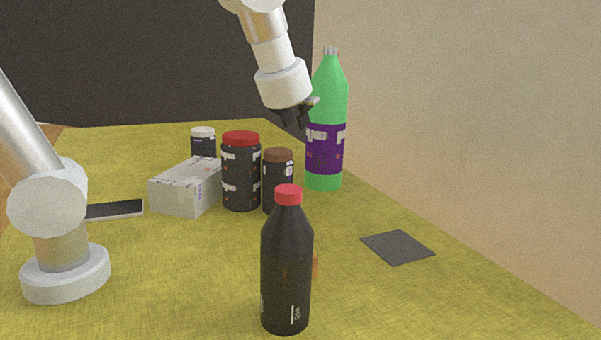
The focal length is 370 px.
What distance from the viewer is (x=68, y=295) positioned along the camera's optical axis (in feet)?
1.520

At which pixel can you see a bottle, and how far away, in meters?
[327,125], 0.789 meters

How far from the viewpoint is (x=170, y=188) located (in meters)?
0.683

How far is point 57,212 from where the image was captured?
0.435m

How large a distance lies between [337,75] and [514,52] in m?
0.362

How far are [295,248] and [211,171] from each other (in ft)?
1.342

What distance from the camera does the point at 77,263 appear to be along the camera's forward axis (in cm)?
48.2

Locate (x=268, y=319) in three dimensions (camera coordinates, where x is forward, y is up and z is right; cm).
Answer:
(43.1, -17.4, -3.7)

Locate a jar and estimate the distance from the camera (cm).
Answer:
(275, 174), 67.7 cm

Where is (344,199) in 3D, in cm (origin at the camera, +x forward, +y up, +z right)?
(80.4, -6.4, 9.5)

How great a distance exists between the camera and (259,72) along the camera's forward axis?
54.7 cm

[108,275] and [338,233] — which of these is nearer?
[108,275]

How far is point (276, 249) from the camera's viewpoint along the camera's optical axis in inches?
15.49

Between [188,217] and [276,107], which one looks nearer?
[276,107]

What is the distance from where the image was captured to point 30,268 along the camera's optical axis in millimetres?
477

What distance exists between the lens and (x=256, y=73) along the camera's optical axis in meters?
0.548

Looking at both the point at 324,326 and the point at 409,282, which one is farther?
the point at 409,282

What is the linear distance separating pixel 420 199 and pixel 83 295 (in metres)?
0.854

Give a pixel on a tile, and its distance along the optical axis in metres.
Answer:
(397, 247), 0.621 metres

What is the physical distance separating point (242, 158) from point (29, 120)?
0.330 metres

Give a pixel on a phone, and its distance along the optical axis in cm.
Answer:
[114, 210], 69.5 cm
